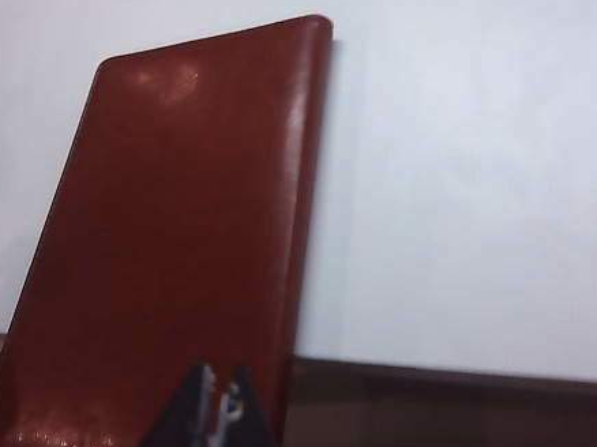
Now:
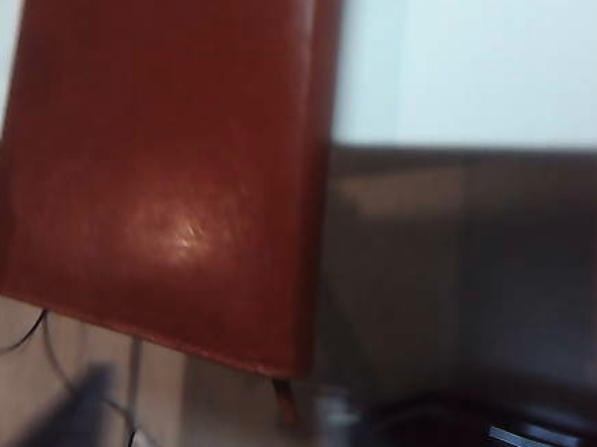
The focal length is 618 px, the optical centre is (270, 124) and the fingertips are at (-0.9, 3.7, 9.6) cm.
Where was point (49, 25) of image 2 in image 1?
[69, 238]
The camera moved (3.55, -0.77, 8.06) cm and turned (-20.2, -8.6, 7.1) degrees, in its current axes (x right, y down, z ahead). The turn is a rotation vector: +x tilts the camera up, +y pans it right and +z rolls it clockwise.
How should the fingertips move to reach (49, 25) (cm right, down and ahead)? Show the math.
Match in image 1: (69, 238)
Lens distortion: small
Without the rotation = (69, 238) rotated by (20.2, 8.6, -7.1) degrees = (171, 35)
Disparity in x = 171 - 49 = 122 px
Pixels from centre = 171 - 270 = -99 px
Depth = (focal length * move right - pixels from centre * move ahead) / disparity = (618 * 3.55 - (-99) * 8.06) / 122 = (2193.9 - (-797.94)) / 122 = 2991.84 / 122 = 24.5 cm
Right of the camera = (x - centre x) * depth / focal length = (49 - 270) * 24.5 / 618 = -8.8 cm
Down from the camera = (y - centre y) * depth / focal length = (25 - 124) * 24.5 / 618 = -3.9 cm
Offset = (right, down, depth) - fingertips = (-8.8, -3.9, 24.5) - (-0.9, 3.7, 9.6) = (-7.9, -7.6, 14.9) cm
Between the fingers? no
